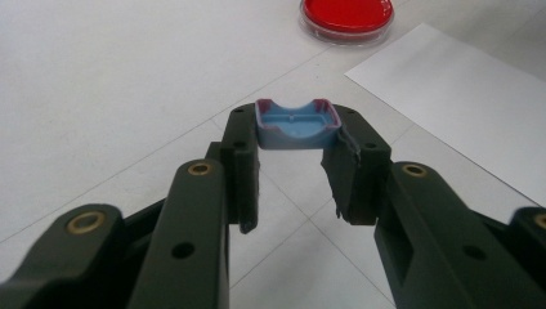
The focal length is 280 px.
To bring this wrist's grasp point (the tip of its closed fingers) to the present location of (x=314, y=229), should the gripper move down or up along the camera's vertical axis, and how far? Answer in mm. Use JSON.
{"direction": "down", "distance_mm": 43}

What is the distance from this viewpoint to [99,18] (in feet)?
0.829

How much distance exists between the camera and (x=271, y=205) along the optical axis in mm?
151

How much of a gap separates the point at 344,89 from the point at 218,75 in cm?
9.4

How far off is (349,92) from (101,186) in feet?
0.557

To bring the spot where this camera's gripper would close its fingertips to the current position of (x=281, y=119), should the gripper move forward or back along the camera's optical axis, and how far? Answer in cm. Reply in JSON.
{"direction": "back", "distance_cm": 2.1}

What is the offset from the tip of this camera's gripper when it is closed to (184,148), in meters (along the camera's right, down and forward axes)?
(-0.059, 0.001, 0.064)

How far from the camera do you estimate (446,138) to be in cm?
17.6

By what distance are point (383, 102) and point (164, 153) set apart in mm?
149

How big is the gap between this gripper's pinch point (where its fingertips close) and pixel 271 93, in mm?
99

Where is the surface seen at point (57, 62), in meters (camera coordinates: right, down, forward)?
(-0.169, -0.073, 0.217)

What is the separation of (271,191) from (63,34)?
233 mm

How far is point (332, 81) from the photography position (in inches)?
8.10

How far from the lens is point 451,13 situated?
0.845 ft

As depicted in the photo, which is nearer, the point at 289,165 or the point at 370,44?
the point at 289,165

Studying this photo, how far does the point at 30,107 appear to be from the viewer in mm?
190

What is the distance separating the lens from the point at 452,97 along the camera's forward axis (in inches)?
7.74

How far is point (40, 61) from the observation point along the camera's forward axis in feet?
0.715

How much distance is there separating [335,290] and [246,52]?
0.182 meters

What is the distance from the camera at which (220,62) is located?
0.218m

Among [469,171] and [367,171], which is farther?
[469,171]

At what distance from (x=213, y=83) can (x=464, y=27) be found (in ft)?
0.735

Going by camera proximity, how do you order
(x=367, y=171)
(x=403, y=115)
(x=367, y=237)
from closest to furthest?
(x=367, y=171)
(x=367, y=237)
(x=403, y=115)

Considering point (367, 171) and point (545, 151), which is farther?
point (545, 151)

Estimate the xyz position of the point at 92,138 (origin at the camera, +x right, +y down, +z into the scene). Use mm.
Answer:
(-114, -10, 175)

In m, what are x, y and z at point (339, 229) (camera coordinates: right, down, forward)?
(0.034, 0.039, 0.143)

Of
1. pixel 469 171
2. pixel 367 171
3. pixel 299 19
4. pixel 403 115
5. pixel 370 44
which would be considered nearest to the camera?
pixel 367 171
